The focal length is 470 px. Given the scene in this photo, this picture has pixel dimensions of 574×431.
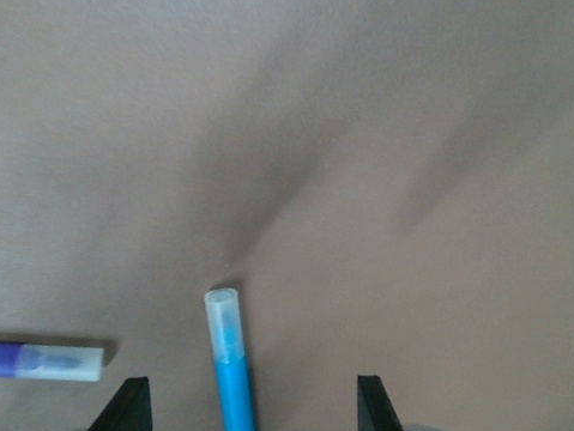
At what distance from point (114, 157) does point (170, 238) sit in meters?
0.043

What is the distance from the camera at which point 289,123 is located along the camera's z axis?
20.0 cm

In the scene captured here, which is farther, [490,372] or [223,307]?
[490,372]

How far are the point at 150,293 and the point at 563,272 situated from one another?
0.223 metres

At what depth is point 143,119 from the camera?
188 millimetres

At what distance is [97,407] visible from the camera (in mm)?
229

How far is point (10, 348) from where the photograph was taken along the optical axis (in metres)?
0.202

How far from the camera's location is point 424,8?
195 mm

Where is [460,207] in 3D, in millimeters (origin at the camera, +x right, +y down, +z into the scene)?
(86, -4, 231)

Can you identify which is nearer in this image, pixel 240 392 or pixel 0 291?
pixel 0 291

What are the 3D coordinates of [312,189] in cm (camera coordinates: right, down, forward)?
(1.1, -1.2, 21.2)

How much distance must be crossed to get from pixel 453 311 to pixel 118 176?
0.608 feet

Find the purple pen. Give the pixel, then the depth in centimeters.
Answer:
[1,358], 19.8 centimeters

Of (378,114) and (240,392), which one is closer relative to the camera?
(378,114)

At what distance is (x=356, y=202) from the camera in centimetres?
21.9

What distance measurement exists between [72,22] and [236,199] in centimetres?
9.3

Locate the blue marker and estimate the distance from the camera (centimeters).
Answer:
(234, 398), 23.0 centimeters

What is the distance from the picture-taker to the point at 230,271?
218mm

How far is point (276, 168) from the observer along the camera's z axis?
0.206 m
